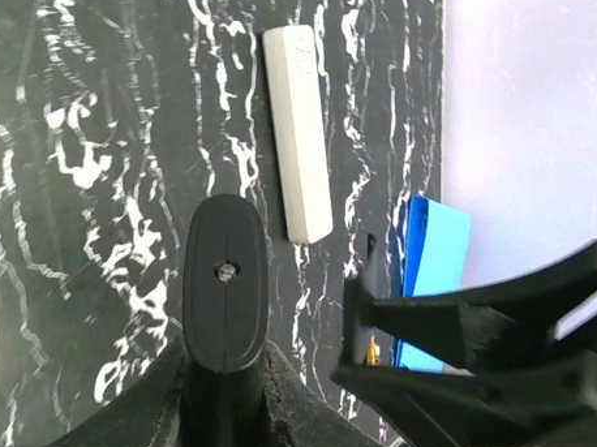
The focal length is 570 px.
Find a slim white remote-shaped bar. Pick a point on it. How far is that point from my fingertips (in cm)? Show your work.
Where the fingertips would meet: pixel (224, 349), depth ≈ 14.9 cm
Slim white remote-shaped bar: pixel (287, 42), depth ≈ 37.0 cm
Ahead = object depth − fingertip depth = 37.0 − 14.9 = 22.1 cm
Right of the fingertips ≈ 3.8 cm
Down from the fingertips ≈ -17.5 cm
Distance = √(ahead² + right² + down²) = √(22.1² + 3.8² + (-17.5)²) = 28.4 cm
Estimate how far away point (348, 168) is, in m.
0.494
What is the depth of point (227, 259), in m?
0.097
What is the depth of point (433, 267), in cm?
64.6
